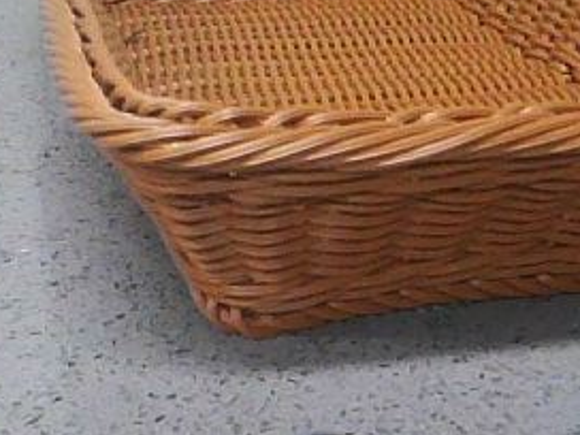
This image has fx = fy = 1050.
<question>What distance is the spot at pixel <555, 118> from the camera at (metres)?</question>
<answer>0.232 m.</answer>
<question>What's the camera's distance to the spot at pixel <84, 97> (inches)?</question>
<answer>9.0 in.</answer>
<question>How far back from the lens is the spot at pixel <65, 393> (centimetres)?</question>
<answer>24.6 cm.</answer>
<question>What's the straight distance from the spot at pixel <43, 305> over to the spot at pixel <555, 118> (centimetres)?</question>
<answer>14.1 cm.</answer>
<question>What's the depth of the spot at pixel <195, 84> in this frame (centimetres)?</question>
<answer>40.7 cm.</answer>
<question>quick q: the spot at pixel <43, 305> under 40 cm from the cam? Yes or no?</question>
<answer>Yes.</answer>
